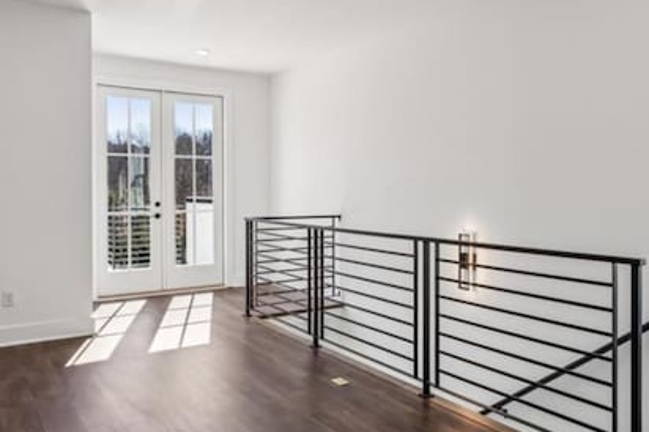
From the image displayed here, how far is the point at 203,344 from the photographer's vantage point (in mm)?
4404

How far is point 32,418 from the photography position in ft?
10.1

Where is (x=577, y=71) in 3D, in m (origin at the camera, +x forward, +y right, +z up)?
(3.52, 1.66, 0.95)

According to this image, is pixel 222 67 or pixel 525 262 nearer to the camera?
pixel 525 262

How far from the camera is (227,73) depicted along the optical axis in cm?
686

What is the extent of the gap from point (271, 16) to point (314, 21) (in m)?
0.39

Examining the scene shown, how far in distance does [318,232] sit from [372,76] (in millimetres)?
1915

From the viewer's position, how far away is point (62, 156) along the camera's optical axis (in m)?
4.57

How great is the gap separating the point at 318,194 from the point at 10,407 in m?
3.80

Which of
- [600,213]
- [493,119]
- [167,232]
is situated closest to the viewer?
[600,213]

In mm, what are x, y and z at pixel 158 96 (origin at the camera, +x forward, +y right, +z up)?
(6480, -1914, 1386)

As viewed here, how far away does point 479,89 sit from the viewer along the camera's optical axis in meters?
4.24

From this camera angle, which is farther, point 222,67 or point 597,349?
point 222,67

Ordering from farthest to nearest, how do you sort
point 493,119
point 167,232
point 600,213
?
point 167,232, point 493,119, point 600,213

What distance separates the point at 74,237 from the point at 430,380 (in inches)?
121

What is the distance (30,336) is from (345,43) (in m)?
3.83

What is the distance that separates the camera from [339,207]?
6035mm

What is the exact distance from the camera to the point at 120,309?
5.71 metres

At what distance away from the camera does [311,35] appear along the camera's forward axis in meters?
5.28

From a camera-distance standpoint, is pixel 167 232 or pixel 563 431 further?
pixel 167 232

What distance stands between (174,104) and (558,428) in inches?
204

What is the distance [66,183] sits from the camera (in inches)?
181

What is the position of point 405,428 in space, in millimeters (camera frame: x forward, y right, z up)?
(2829, 415, -1067)
